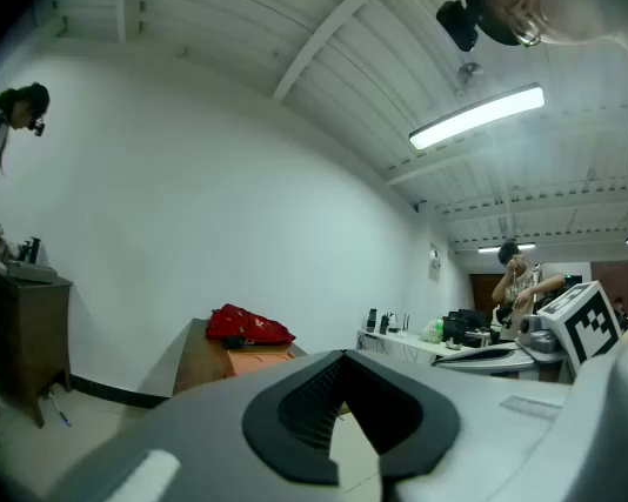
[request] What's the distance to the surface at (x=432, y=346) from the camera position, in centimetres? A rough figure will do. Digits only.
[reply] 121
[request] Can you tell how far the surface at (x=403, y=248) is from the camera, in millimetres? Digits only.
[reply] 2349
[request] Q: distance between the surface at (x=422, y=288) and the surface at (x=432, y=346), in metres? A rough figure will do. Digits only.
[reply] 1.18
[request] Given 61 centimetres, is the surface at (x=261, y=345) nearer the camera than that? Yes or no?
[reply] No
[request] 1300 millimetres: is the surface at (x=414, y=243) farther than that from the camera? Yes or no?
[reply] Yes
